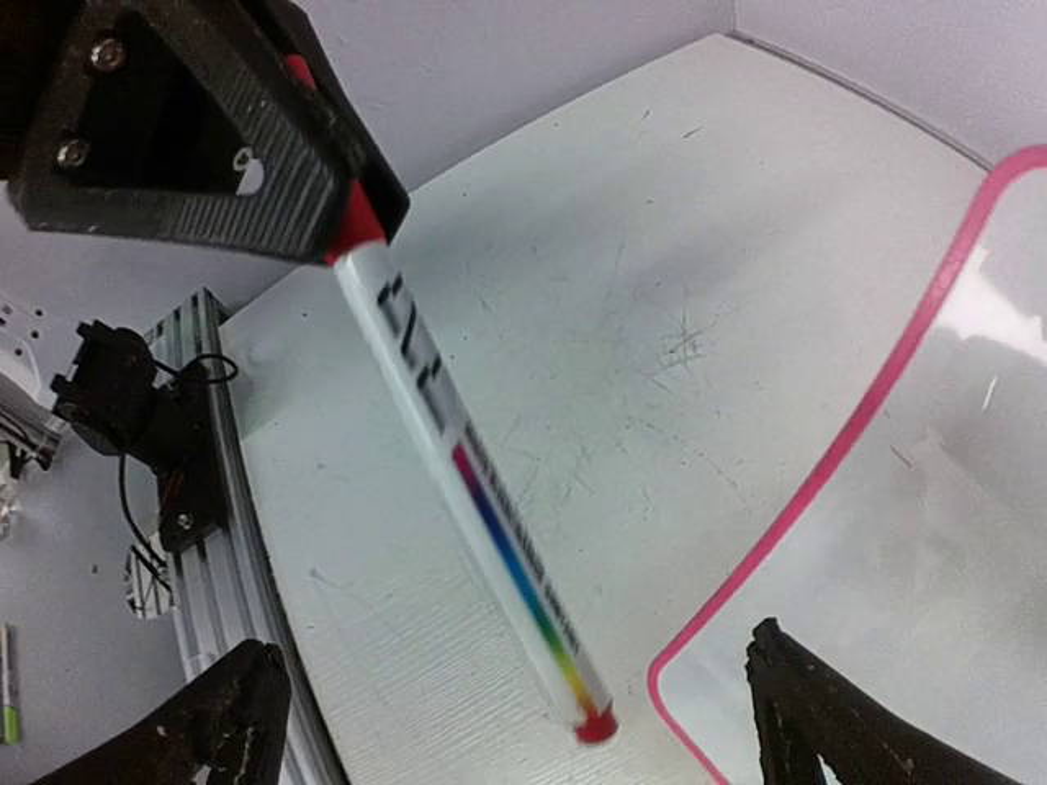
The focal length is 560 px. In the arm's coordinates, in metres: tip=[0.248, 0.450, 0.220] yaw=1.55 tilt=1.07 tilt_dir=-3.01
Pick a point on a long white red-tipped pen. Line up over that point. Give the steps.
Long white red-tipped pen: pixel (475, 489)
Where the gripper would land: (630, 703)
Gap right in the picture ≈ 0.000 m
Gap up in the picture ≈ 0.026 m
Picture right, in the arm's axes = (cos(yaw), sin(yaw)) = (cos(1.55), sin(1.55)) = (0.021, 1.000)
Picture up, in the arm's axes = (-sin(yaw), cos(yaw)) = (-1.000, 0.021)
Move = gap right × picture right + gap up × picture up = 0.000 × (0.021, 1.000) + 0.026 × (-1.000, 0.021) = (-0.026, 0.001) m
Target = tip + move = (0.248, 0.450) + (-0.026, 0.001) = (0.222, 0.451) m
Length of the move = √((-0.026)² + 0.001²) = 0.026 m
Lined up before the move (within 0.02 m)? 0.026 ≥ 0.02, so no
